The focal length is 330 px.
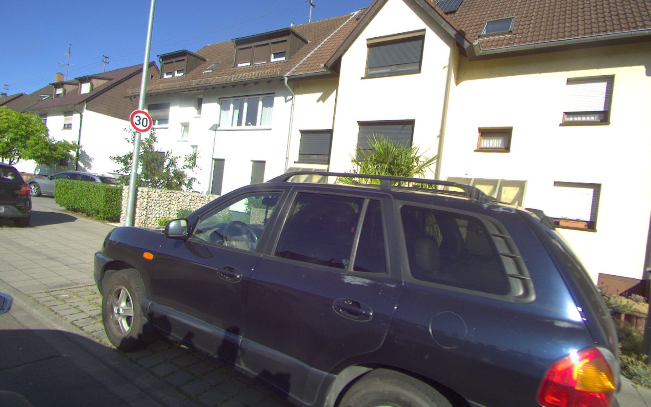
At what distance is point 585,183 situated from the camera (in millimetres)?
9050

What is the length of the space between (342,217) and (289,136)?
1271 centimetres

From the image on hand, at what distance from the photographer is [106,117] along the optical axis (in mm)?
25697

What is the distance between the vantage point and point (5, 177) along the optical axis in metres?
8.98

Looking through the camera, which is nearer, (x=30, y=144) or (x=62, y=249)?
(x=62, y=249)

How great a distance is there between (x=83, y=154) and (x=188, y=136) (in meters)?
12.5

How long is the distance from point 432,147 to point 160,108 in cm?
1633

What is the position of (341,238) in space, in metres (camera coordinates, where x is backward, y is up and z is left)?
(-2.03, -0.15, -0.09)

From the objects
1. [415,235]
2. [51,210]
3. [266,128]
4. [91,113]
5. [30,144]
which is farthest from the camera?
[91,113]

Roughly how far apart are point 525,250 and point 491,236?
0.16m

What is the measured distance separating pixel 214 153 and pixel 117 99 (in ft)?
50.5

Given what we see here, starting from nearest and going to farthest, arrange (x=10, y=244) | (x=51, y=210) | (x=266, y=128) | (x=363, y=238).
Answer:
1. (x=363, y=238)
2. (x=10, y=244)
3. (x=51, y=210)
4. (x=266, y=128)

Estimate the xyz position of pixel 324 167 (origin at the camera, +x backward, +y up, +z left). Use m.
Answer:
(-13.30, 1.73, 0.10)

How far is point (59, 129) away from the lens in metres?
26.7

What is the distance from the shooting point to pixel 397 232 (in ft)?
5.92

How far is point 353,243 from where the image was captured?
200 centimetres

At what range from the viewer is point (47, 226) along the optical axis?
880cm

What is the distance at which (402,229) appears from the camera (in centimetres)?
179

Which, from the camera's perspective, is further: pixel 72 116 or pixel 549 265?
pixel 72 116

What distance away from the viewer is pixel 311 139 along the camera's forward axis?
1391 cm

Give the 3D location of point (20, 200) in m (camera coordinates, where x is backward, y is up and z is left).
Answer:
(-8.00, 0.27, 7.33)

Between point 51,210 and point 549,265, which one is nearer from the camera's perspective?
point 549,265

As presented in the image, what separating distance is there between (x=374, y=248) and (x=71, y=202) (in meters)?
12.5
